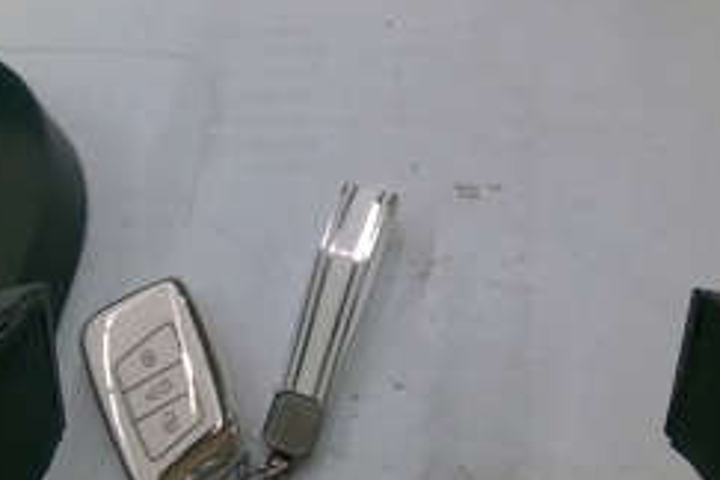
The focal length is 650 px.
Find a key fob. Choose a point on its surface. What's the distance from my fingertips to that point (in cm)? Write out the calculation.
Where the fingertips would meet: pixel (354, 318), depth ≈ 11.4 cm
Key fob: pixel (158, 380), depth ≈ 19.8 cm
Ahead = object depth − fingertip depth = 19.8 − 11.4 = 8.4 cm
Right of the fingertips ≈ -5.3 cm
Down from the fingertips ≈ 2.5 cm
Straight-line distance = √(ahead² + right² + down²) = √(8.4² + (-5.3)² + 2.5²) = 10.2 cm
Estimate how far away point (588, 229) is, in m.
0.214
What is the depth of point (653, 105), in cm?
22.9
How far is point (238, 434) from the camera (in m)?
0.196
